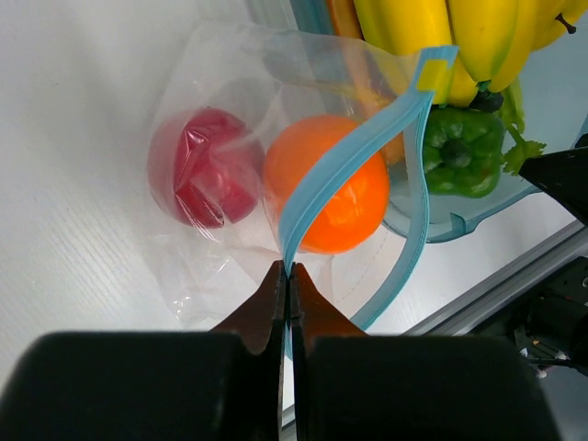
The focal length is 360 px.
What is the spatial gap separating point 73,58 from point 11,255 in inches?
5.88

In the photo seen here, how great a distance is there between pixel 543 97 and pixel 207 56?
13.18 inches

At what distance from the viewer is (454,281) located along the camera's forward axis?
416mm

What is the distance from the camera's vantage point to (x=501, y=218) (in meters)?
0.42

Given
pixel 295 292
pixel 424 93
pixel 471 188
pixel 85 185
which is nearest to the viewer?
pixel 295 292

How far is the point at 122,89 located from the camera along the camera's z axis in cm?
26.2

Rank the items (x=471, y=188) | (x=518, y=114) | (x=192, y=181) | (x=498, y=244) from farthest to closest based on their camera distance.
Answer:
(x=498, y=244), (x=518, y=114), (x=471, y=188), (x=192, y=181)

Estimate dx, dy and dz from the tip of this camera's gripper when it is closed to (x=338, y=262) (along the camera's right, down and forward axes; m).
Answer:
(0.045, 0.019, 0.206)

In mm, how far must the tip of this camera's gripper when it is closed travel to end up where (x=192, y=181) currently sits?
112

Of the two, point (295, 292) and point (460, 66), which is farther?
point (460, 66)

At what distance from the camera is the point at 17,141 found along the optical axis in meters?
0.25

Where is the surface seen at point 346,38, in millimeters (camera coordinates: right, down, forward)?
(38, -139, 265)

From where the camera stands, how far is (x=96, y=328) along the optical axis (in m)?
0.29

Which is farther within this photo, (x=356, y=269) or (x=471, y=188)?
(x=356, y=269)

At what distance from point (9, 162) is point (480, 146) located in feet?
1.14

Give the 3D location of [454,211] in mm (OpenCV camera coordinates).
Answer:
(133, -10, 298)

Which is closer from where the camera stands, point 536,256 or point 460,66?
point 460,66

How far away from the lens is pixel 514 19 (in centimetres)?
20.3

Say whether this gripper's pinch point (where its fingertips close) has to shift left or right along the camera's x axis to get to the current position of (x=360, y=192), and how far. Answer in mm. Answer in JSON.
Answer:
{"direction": "right", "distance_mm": 36}

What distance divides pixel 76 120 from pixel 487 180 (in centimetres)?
31.5

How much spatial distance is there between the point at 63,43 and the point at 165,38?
0.223ft

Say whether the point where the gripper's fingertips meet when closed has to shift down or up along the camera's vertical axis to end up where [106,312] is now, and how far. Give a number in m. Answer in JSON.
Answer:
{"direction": "down", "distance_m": 0.053}

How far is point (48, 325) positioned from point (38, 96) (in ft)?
0.56

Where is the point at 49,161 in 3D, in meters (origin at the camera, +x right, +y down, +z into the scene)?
(-0.178, -0.045, 0.256)

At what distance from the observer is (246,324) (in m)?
0.08

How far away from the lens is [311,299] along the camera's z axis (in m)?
0.10

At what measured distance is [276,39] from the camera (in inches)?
10.80
